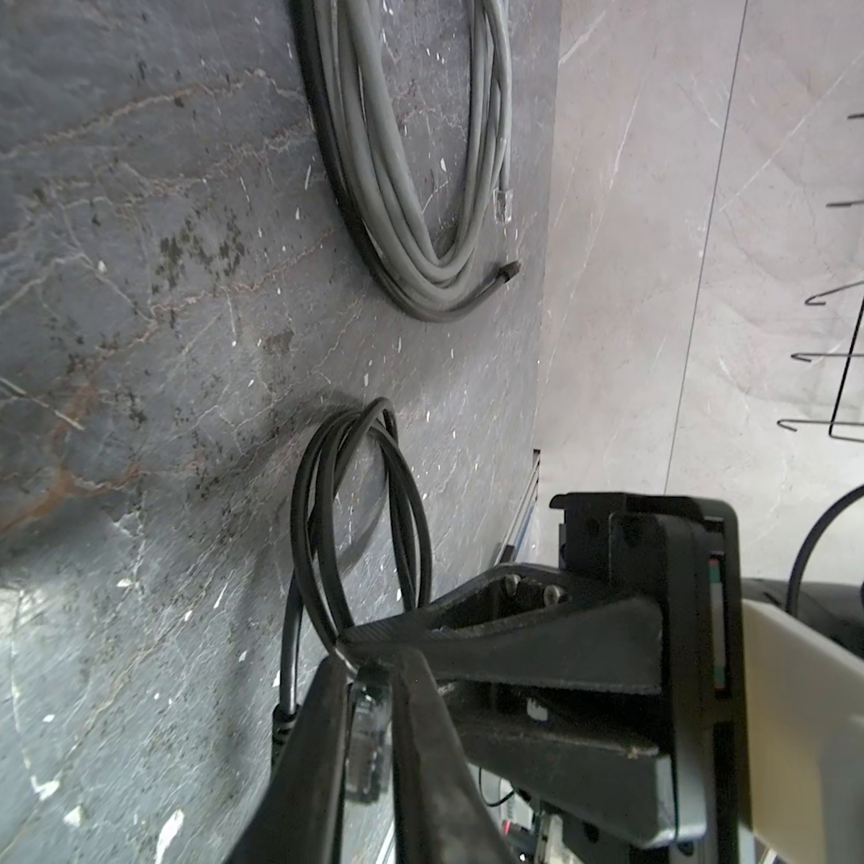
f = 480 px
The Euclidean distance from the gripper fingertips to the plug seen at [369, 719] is 0.6 inches.
